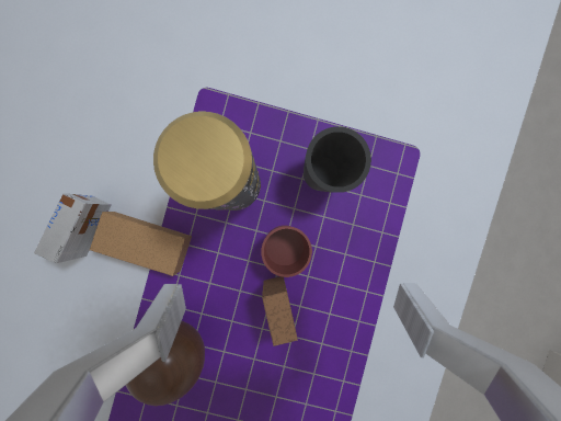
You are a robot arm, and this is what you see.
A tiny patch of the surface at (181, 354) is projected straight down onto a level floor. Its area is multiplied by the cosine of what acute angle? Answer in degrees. 51
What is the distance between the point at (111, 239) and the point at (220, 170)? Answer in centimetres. 17.2
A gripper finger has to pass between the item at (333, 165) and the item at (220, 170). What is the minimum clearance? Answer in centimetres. 3.8
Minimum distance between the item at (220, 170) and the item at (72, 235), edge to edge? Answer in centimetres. 10.0
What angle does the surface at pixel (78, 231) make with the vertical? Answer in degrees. 1
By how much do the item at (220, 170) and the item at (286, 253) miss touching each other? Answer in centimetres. 3.2
